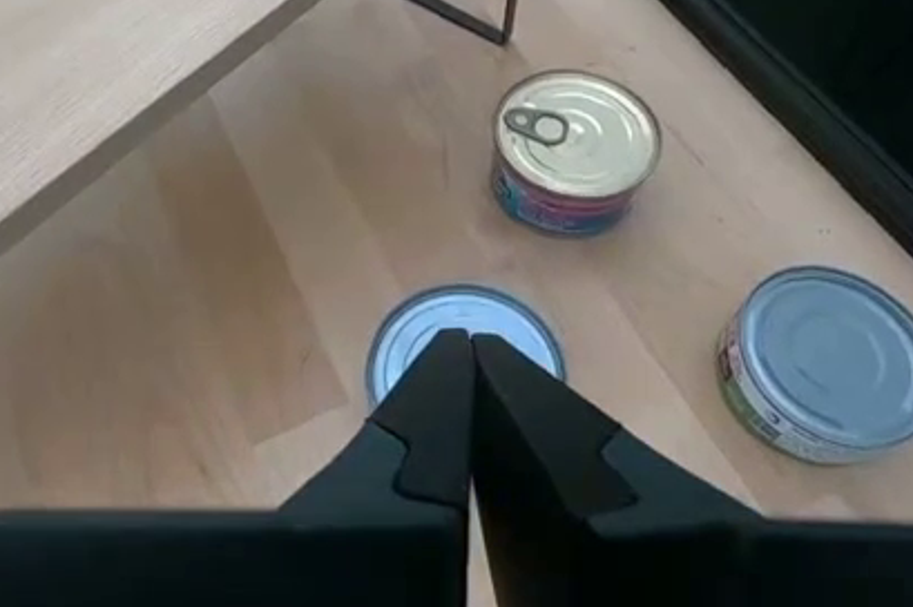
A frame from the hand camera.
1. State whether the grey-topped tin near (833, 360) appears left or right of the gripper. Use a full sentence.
Horizontally, the grey-topped tin near (833, 360) is offset from the gripper to the right.
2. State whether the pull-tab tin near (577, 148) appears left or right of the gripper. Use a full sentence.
Horizontally, the pull-tab tin near (577, 148) is offset from the gripper to the right.
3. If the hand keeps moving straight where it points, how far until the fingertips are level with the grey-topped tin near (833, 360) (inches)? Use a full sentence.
The approach-axis offset between the TCP and the grey-topped tin near (833, 360) is 6.8 in.
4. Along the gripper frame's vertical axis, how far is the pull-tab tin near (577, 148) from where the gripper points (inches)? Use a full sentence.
The TCP, moving up or down in the end effector's frame to center on the pull-tab tin near (577, 148), needs to go 1.2 in down.
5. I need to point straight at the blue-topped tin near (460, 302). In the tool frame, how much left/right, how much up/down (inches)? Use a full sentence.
The alignment correction needed for the blue-topped tin near (460, 302) in the gripper frame is 0.5 in right and 3.4 in down.
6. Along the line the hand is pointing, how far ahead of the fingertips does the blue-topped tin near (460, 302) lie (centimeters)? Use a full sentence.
Along the gripper's pointing direction, the blue-topped tin near (460, 302) lies ahead of the fingertips by 19.5 cm.
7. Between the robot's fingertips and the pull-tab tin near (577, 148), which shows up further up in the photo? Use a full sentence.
The pull-tab tin near (577, 148) is further up in the photo.
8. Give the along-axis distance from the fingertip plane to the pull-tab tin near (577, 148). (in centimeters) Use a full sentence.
Ignoring sideways offset, the pull-tab tin near (577, 148) is ahead of the fingertips along the tool axis by 25.6 cm.
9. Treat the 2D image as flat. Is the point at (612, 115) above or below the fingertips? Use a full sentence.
The point at (612, 115) appears above the fingertips in the 2D image.
